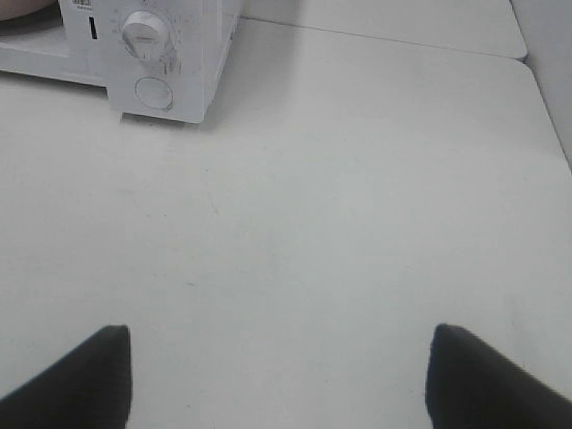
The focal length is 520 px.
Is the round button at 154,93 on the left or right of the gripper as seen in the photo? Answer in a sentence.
Horizontally, the round button at 154,93 is offset from the gripper to the left.

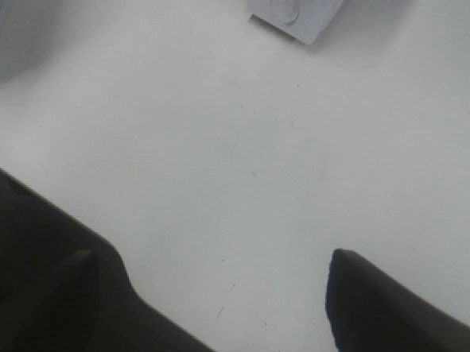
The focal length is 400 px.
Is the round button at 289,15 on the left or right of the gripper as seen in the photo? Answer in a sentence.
Horizontally, the round button at 289,15 is offset from the gripper to the right.

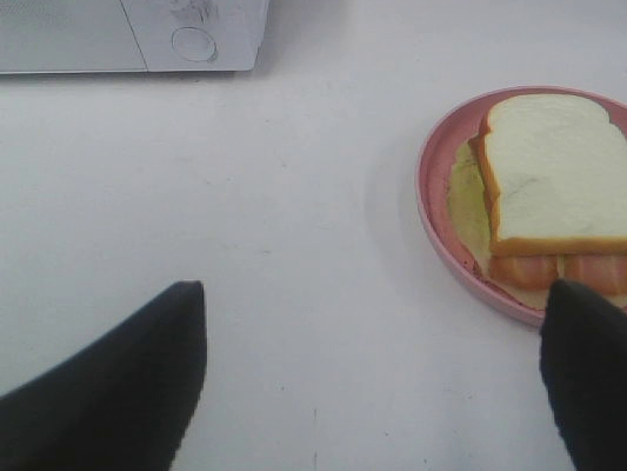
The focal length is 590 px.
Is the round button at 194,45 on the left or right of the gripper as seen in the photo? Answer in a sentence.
Horizontally, the round button at 194,45 is offset from the gripper to the left.

